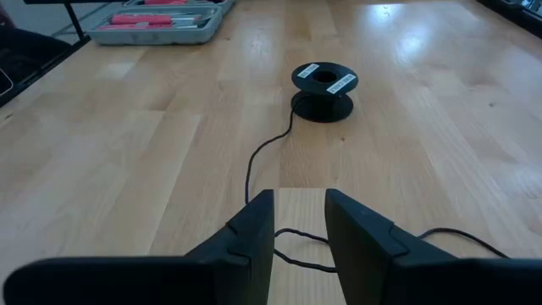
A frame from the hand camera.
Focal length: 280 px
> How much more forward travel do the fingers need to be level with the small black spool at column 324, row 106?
0.198 meters.
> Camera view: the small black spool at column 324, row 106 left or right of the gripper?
Right.
